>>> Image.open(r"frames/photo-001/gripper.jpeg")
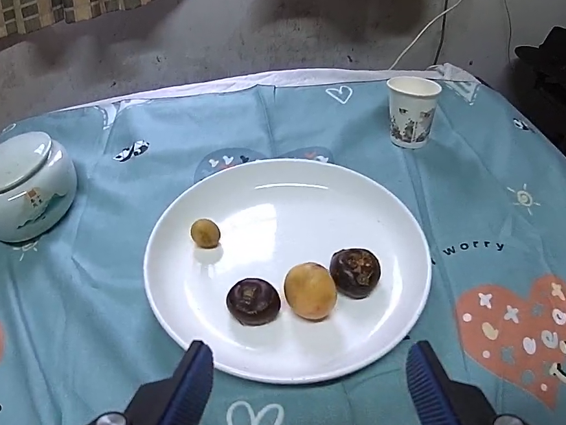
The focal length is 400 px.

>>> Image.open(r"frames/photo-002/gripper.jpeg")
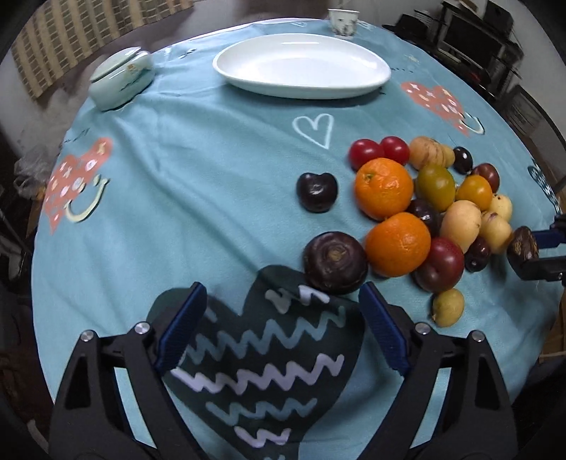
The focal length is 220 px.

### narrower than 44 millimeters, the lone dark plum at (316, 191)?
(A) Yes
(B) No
A

